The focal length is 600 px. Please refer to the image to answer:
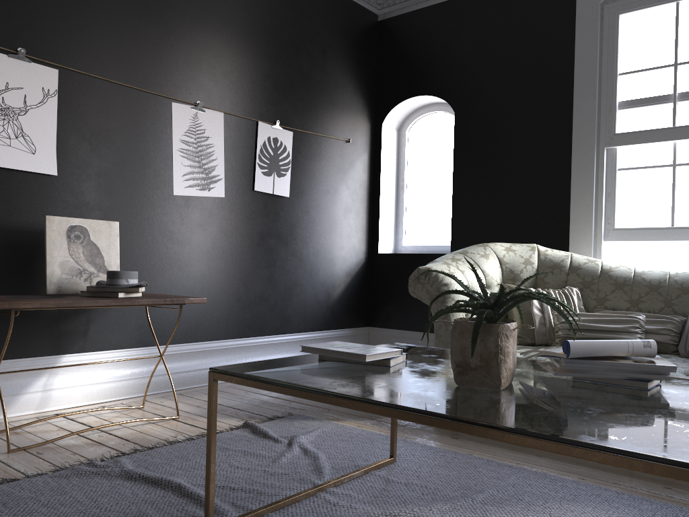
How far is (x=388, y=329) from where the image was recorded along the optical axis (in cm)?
596

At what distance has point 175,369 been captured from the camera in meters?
4.30

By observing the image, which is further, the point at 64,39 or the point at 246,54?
the point at 246,54

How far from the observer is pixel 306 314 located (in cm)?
539

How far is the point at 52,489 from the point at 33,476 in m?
0.22

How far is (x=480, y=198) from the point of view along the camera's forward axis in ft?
17.6

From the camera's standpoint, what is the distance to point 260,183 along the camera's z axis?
490 cm

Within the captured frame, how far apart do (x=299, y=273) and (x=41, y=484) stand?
10.3 ft

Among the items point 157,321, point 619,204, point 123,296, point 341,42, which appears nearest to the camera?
point 123,296

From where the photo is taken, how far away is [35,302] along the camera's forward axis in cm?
277

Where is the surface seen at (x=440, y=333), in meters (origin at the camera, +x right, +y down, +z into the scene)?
(0.59, 0.39, 3.70)

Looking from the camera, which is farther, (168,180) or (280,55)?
(280,55)

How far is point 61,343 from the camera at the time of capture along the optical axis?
368 centimetres

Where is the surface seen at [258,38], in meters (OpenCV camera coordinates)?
(-0.71, -1.89, 4.86)

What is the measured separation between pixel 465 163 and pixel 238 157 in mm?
2084

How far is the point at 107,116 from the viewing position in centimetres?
388

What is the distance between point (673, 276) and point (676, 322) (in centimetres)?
38

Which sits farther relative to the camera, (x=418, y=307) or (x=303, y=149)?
(x=418, y=307)

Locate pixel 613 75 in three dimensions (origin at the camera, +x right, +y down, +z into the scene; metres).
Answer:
(2.06, -1.48, 4.55)

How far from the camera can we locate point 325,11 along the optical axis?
5499 millimetres

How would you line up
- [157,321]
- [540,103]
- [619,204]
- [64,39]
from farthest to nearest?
[540,103]
[619,204]
[157,321]
[64,39]

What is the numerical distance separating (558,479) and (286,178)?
132 inches

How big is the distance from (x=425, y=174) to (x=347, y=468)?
157 inches
